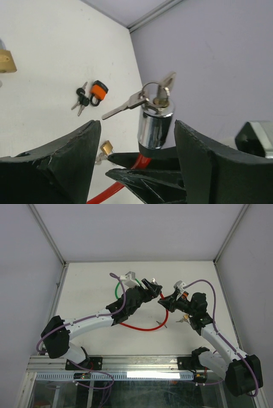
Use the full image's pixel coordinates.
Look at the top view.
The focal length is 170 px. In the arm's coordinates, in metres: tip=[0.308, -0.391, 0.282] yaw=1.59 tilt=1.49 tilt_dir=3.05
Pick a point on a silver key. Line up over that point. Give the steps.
Silver key: pixel (164, 85)
Going straight down, the gripper lands at: (11, 160)
Gap right in the image ≈ -0.030 m (measured in the arm's xy plane; from this camera angle, the point appears right of the landing spot)
Gap up in the image ≈ 0.006 m
Image right, in the arm's axes = (cos(yaw), sin(yaw)) = (cos(1.59), sin(1.59)) = (-0.019, 1.000)
Image up, in the arm's axes = (-sin(yaw), cos(yaw)) = (-1.000, -0.019)
Move = gap right × image right + gap up × image up = -0.030 × (-0.019, 1.000) + 0.006 × (-1.000, -0.019) = (-0.005, -0.030) m
New position = tip + move = (0.308, -0.391) + (-0.005, -0.030) = (0.303, -0.421) m
Length of the move = √((-0.005)² + (-0.030)²) = 0.030 m
Already lined up (within 0.02 m)? 0.030 ≥ 0.02, so no
